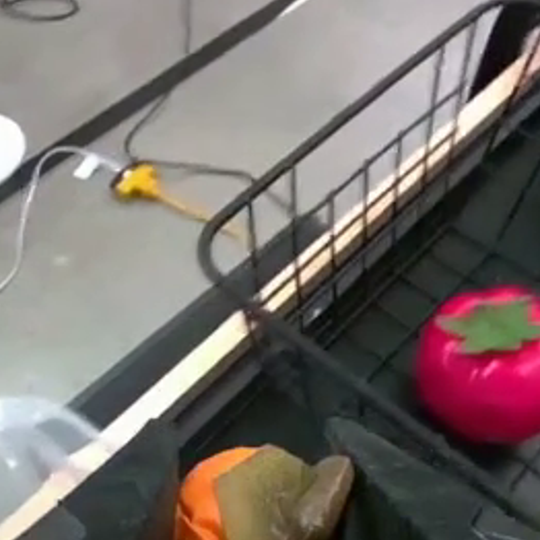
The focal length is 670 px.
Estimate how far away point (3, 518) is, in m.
0.208
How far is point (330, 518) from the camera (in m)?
0.092
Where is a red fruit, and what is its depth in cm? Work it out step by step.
Pixel: (499, 369)
Edge pixels: (500, 287), (500, 442)
Apparent span = 442 − 287 = 155 px
Physical span ≈ 6.8 cm
Distance from the camera = focal length × physical span ÷ apparent span = 670 × 6.8 ÷ 155 = 29.4 cm
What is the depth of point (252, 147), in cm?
165.0
